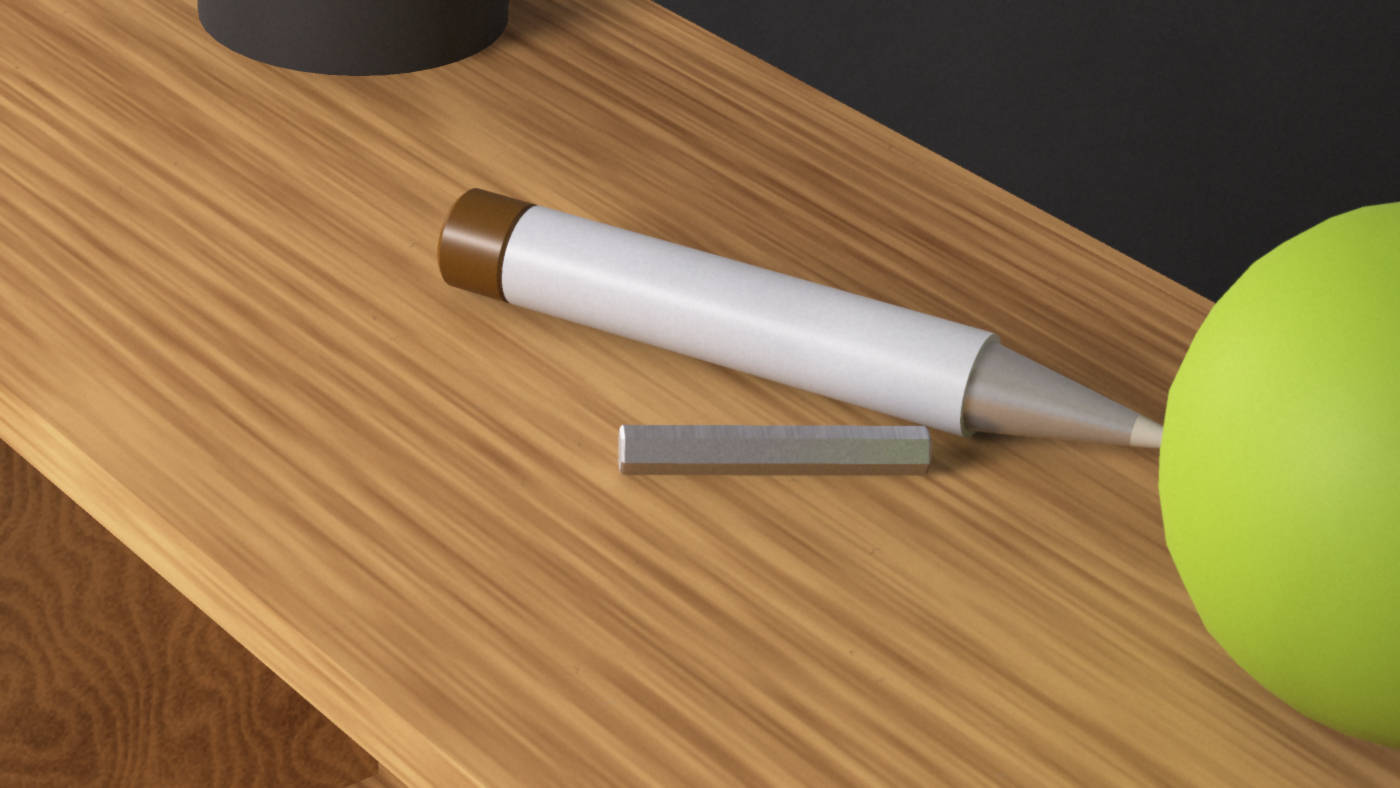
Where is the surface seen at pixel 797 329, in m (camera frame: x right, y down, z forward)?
(0.015, -0.010, 0.485)

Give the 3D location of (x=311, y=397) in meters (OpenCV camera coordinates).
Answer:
(-0.060, 0.001, 0.484)

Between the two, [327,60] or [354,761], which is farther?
[354,761]

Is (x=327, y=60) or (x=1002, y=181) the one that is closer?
(x=327, y=60)

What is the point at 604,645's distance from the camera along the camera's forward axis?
0.432m

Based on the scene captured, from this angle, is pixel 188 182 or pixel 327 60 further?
pixel 327 60

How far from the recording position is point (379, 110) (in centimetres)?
57.4

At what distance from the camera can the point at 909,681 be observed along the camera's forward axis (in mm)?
429

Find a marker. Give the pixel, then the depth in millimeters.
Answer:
(770, 325), 487 millimeters

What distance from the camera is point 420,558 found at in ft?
1.469

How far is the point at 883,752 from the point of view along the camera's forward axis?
415 millimetres

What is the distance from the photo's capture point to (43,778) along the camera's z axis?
723mm

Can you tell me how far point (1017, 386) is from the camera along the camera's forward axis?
18.72 inches

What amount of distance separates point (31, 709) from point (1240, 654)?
1.233ft

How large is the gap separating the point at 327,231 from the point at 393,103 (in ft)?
0.171

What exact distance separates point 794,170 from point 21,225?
0.446ft

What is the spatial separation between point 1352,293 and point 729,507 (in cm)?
10.8

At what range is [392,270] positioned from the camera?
0.521 metres
